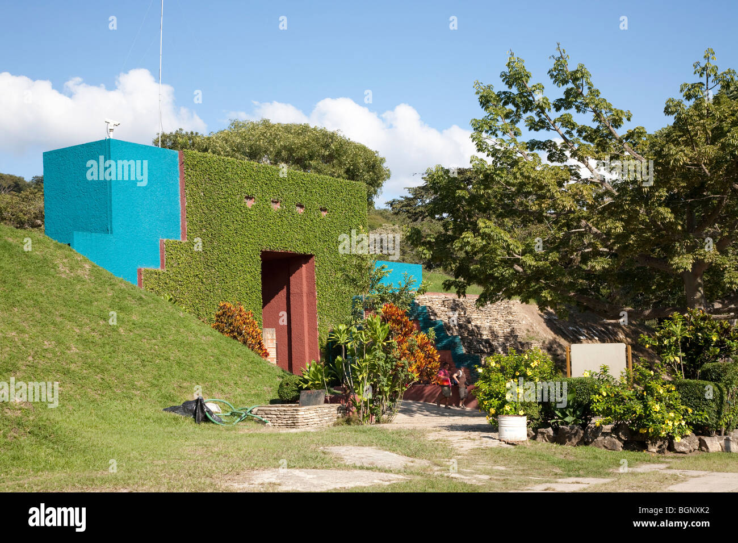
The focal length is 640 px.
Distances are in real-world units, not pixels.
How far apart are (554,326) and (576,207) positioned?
39.1ft

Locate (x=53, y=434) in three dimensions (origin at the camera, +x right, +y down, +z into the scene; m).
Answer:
(-5.17, 2.67, 10.45)

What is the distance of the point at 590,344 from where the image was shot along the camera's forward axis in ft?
46.9

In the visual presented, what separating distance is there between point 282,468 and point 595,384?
651 cm

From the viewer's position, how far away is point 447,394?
778 inches

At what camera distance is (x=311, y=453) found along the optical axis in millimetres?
10477

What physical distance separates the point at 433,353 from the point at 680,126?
9.20 metres

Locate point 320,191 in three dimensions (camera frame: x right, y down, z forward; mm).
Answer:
(-1989, -3292, 26094)

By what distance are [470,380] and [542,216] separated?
6.64 m

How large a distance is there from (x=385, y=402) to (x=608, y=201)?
8956 mm

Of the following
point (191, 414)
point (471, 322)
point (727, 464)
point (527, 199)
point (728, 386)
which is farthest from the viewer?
point (471, 322)

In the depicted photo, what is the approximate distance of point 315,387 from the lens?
17.0 meters

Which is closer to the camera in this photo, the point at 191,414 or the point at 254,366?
the point at 191,414

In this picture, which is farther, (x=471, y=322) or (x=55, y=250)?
(x=471, y=322)

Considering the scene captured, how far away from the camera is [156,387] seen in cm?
1591

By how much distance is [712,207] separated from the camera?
18.1 metres

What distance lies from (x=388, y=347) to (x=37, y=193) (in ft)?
98.7

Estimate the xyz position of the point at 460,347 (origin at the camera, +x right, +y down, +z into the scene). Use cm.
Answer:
(353, 294, 2452)

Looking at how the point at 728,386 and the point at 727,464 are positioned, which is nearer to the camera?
the point at 727,464

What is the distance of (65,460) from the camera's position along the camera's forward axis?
959 cm

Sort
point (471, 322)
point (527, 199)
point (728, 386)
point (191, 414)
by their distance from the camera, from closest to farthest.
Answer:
point (728, 386) → point (191, 414) → point (527, 199) → point (471, 322)

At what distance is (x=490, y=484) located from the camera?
8.48 m

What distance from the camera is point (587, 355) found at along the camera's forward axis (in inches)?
568
